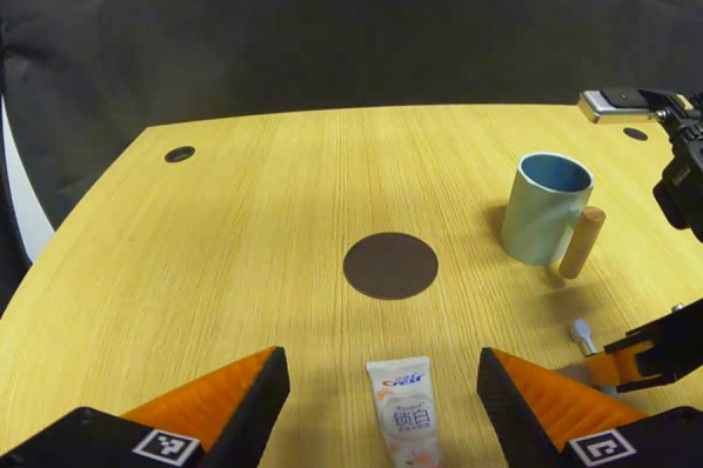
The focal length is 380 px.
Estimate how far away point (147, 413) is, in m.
0.08
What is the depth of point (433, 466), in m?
0.20
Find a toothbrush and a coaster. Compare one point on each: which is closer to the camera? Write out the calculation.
Toothbrush: at (582, 335), depth ≈ 28.5 cm
Coaster: at (390, 267), depth ≈ 38.3 cm
Compare the depths: 28.5 < 38.3
Closer: toothbrush
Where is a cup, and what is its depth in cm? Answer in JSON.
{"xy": [542, 208], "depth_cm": 32.6}
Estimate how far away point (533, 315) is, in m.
0.32
